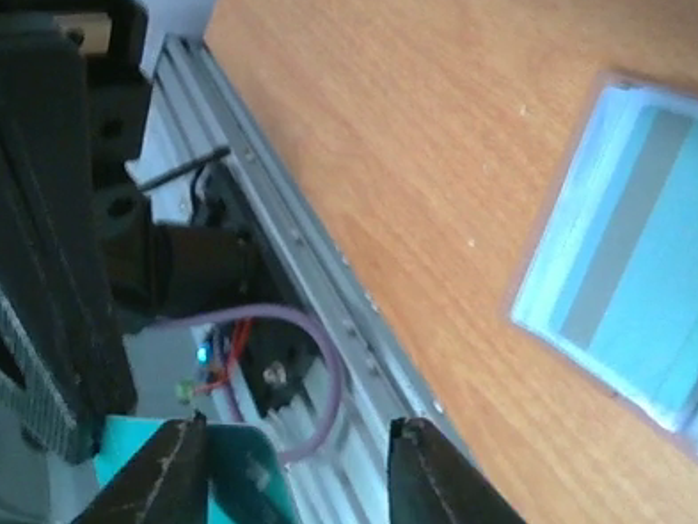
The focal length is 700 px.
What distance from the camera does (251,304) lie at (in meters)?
0.439

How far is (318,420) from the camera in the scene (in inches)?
15.63

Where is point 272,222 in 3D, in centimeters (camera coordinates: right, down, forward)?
(-5.0, -2.5, 44.9)

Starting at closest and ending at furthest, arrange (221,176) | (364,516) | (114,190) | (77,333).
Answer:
(77,333)
(114,190)
(364,516)
(221,176)

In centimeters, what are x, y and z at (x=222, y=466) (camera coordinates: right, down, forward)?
(-1.7, 2.7, 9.5)

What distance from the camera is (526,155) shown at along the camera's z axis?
0.959 ft

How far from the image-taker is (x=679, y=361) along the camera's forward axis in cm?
22.4

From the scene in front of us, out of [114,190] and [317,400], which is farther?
[317,400]

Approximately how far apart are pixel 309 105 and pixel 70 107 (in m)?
0.312

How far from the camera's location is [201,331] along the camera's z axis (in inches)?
20.65

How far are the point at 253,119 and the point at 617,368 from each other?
1.112 feet

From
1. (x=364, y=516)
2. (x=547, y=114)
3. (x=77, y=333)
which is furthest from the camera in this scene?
(x=364, y=516)

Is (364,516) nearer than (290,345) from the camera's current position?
Yes

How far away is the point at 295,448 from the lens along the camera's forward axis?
396 mm

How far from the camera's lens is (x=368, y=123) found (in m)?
0.384

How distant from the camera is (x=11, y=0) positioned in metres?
0.143

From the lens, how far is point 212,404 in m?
0.486

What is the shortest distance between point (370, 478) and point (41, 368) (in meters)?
0.267

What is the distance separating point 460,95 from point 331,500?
8.63 inches

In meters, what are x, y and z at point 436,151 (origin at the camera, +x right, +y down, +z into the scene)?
(0.041, -0.053, 0.338)

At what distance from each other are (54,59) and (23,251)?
4.4 centimetres

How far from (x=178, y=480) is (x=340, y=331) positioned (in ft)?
1.023

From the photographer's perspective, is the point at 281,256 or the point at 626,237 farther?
the point at 281,256
